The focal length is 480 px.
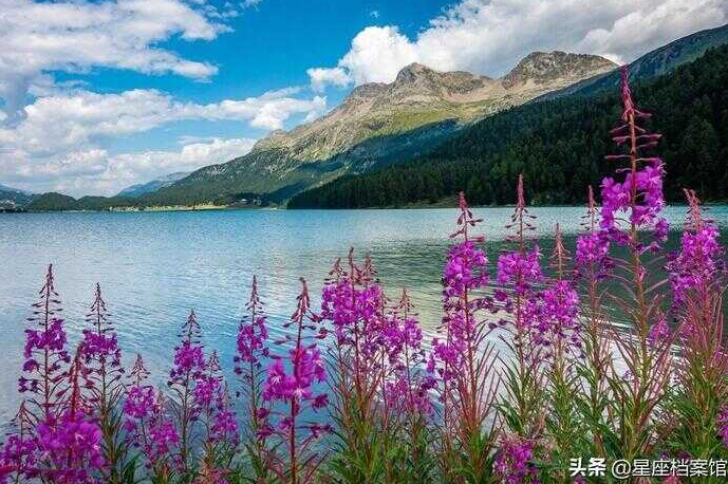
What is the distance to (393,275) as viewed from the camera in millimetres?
45276

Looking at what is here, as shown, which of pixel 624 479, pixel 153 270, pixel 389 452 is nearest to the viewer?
pixel 624 479

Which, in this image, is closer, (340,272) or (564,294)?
(340,272)

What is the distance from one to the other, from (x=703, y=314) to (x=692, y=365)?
83 centimetres

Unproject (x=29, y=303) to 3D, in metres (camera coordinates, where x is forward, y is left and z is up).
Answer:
(38.34, 26.68, -4.94)

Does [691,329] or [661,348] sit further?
[691,329]

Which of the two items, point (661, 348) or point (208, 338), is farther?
point (208, 338)

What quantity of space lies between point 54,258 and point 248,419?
68649 millimetres

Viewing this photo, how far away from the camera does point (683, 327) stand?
22.7ft

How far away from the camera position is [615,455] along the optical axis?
5879mm

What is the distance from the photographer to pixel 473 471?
6.26m

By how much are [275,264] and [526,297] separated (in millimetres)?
51384

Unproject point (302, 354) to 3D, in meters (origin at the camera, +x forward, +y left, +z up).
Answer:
(4.18, 0.53, -0.98)

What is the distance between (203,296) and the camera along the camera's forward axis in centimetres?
4020

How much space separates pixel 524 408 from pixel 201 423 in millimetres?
11490

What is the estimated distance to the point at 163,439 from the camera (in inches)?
358

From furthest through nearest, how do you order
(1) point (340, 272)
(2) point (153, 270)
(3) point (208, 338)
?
(2) point (153, 270), (3) point (208, 338), (1) point (340, 272)

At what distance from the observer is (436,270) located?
1879 inches

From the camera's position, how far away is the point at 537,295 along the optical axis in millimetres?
9877

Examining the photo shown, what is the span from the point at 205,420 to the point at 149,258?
199ft

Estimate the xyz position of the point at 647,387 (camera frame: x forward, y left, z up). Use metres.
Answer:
(5.14, -3.01, -1.54)

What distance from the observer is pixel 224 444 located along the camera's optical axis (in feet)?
37.4

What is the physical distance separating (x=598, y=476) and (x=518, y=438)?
94 centimetres
